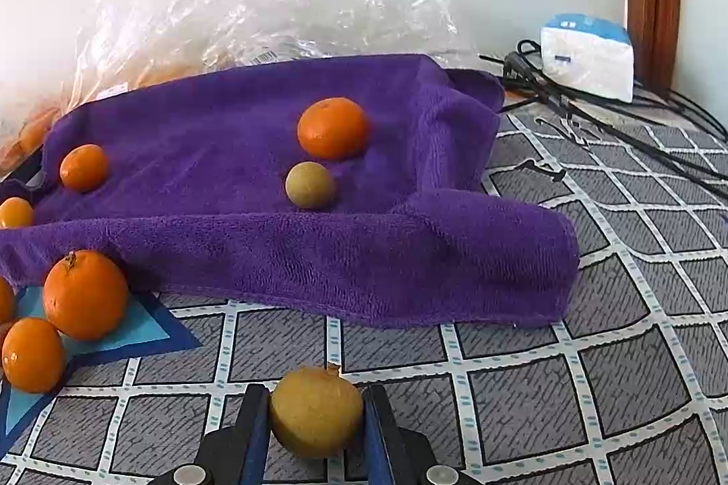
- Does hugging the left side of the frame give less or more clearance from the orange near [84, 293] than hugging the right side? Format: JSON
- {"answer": "less"}
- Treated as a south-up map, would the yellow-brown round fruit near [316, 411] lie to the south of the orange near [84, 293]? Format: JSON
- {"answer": "no"}
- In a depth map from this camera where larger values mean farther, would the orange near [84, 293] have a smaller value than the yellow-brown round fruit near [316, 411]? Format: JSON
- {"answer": "no"}
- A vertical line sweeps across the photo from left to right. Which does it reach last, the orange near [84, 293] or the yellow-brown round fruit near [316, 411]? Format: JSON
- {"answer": "the yellow-brown round fruit"}
